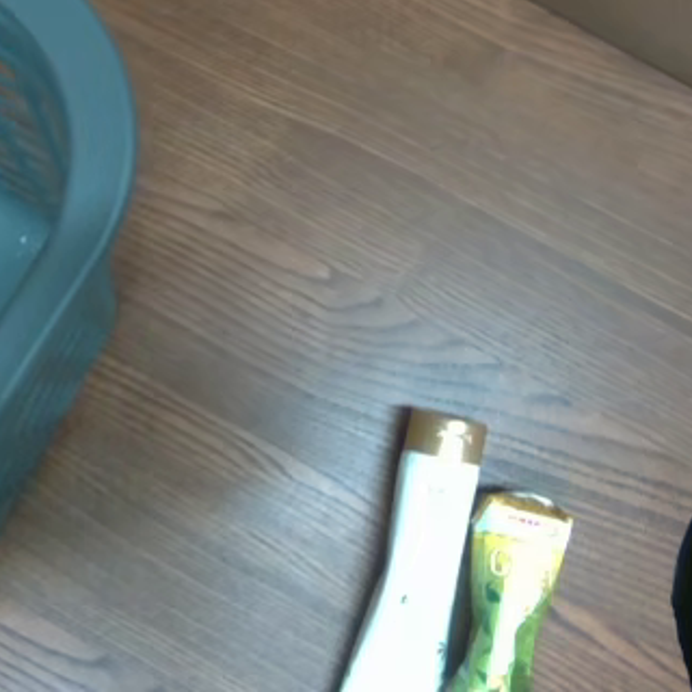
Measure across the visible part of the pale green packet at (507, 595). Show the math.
Actual size ≈ 4.8 cm
Edge pixels: (470, 589), (551, 602)
Size in pixels = √((551 - 470)² + (602 - 589)²) = 82 px
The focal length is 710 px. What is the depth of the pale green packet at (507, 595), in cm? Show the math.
Distance from the camera = focal length · actual size / size in pixels = 710 · 4.8 / 82 = 41.6 cm
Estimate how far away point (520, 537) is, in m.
0.417
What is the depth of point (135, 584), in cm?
43.7
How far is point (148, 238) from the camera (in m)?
0.471
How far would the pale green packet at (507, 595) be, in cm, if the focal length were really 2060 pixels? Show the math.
Distance from the camera = focal length · actual size / size in pixels = 2060 · 4.8 / 82 = 120.6 cm
